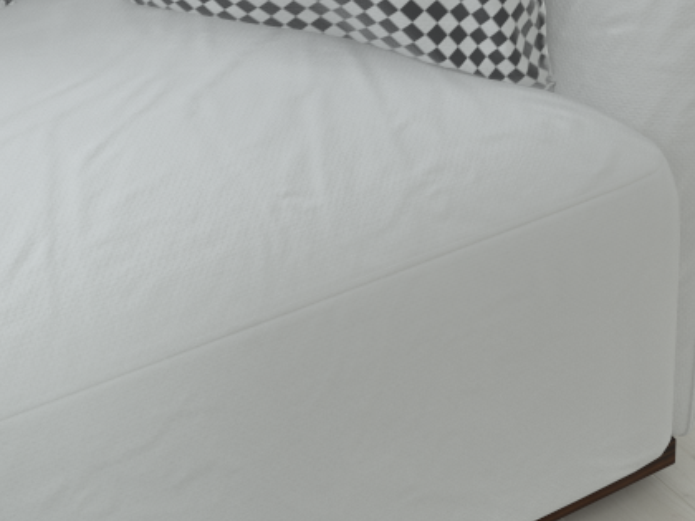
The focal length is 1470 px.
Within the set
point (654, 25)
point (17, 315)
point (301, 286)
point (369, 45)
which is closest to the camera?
point (17, 315)

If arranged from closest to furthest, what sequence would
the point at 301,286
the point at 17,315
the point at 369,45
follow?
the point at 17,315 < the point at 301,286 < the point at 369,45

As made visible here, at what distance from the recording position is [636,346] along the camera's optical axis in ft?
4.18

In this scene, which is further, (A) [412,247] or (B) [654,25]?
(B) [654,25]

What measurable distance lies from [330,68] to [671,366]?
407mm

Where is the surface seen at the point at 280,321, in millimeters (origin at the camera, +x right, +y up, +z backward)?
(-48, -44, -1068)

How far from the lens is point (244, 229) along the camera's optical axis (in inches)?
42.4

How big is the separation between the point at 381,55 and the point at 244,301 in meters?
0.31

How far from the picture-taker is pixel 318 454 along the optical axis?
1134mm

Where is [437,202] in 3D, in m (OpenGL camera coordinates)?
(0.07, 0.04, -1.13)

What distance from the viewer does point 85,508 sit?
3.42 ft

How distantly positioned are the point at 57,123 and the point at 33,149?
4cm

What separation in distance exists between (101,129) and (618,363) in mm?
483

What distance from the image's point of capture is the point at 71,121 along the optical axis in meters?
1.14

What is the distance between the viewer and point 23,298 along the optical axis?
1.01m

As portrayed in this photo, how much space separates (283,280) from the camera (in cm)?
107

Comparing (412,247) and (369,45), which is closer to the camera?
(412,247)

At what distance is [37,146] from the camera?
111 centimetres

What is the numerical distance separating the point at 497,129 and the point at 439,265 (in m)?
0.13

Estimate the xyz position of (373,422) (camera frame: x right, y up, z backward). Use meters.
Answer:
(0.02, -0.12, -1.15)

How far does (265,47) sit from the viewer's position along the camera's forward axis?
49.5 inches

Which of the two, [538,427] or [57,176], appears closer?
[57,176]

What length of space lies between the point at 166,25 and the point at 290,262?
0.33 meters
